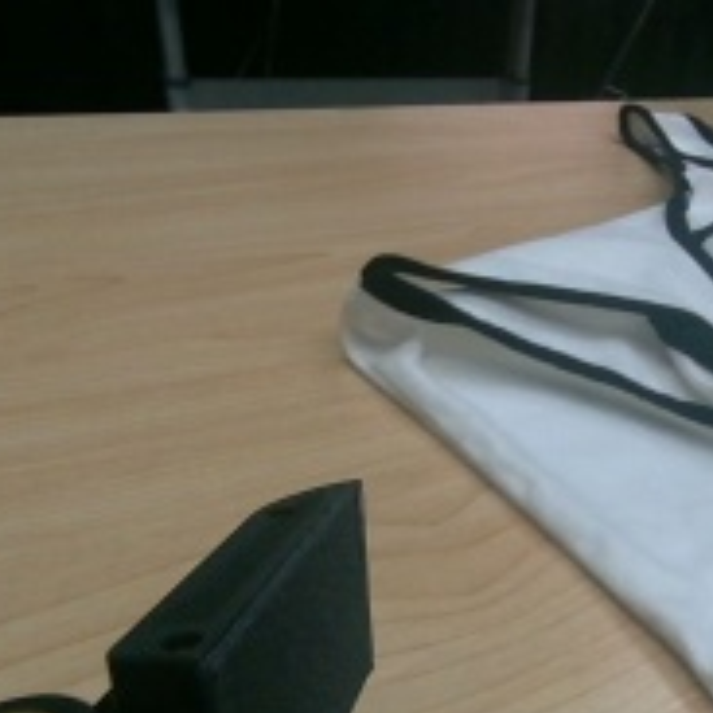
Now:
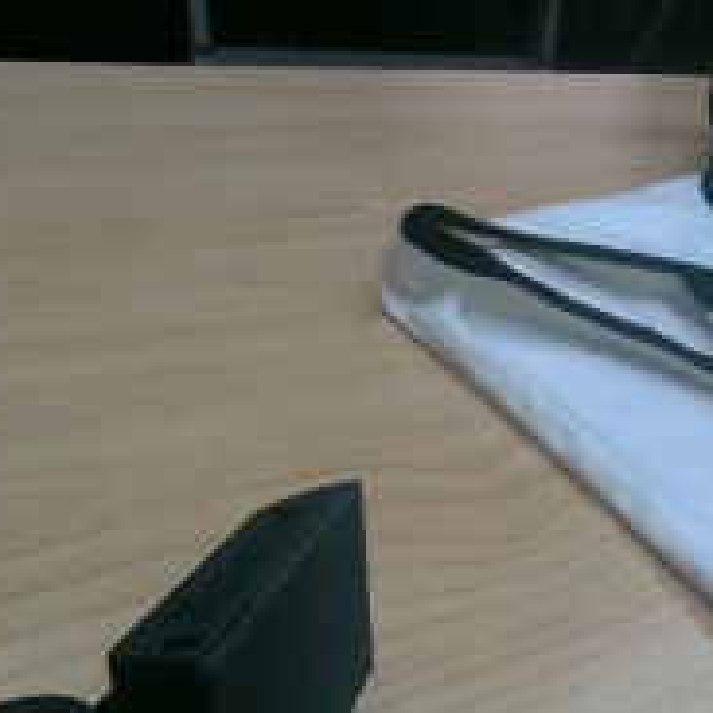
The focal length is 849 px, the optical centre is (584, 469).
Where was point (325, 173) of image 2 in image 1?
[291, 219]
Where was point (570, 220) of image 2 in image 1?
[531, 260]
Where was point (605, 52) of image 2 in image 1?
[579, 71]
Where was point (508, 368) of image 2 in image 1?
[469, 416]
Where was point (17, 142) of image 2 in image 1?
out of view
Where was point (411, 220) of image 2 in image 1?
[370, 271]
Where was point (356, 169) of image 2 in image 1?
[322, 213]
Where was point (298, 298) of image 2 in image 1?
[262, 350]
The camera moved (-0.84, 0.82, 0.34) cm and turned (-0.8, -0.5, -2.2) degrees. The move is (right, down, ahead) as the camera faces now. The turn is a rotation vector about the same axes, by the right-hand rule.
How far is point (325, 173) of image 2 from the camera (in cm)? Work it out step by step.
In image 1: (291, 219)
Lens distortion: small
Corrected for the turn = (291, 219) rotated by (0.8, 0.5, 2.2) degrees = (308, 196)
Shift in y = 196 − 173 = 23 px
Pixels from centre = 196 − 469 = -273 px
Depth = (focal length × move down − pixels from centre × move ahead) ÷ shift = (849 × 0.82 − (-273) × 0.34) ÷ 23 = (696.18 − (-92.82)) ÷ 23 = 789 ÷ 23 = 34.3 cm
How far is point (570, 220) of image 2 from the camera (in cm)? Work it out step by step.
In image 1: (531, 260)
Lens distortion: small
Corrected for the turn = (531, 260) rotated by (0.8, 0.5, 2.2) degrees = (547, 246)
Shift in y = 246 − 220 = 26 px
Pixels from centre = 246 − 469 = -223 px
Depth = (focal length × move down − pixels from centre × move ahead) ÷ shift = (849 × 0.82 − (-223) × 0.34) ÷ 26 = (696.18 − (-75.82)) ÷ 26 = 772 ÷ 26 = 29.7 cm
